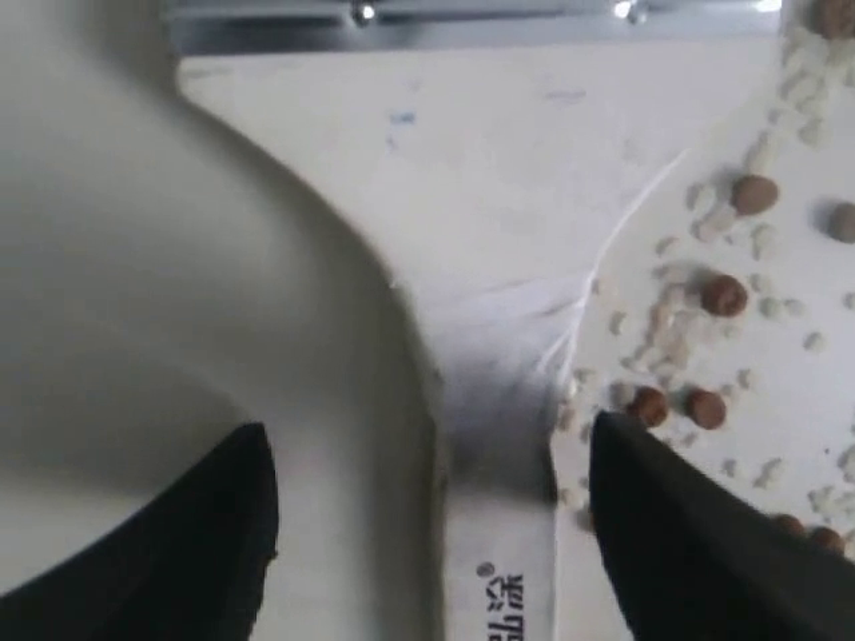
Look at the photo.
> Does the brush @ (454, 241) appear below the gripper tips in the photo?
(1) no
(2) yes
(1) no
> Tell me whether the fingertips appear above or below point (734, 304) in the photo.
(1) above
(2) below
(2) below
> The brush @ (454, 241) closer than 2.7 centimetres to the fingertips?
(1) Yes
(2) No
(2) No
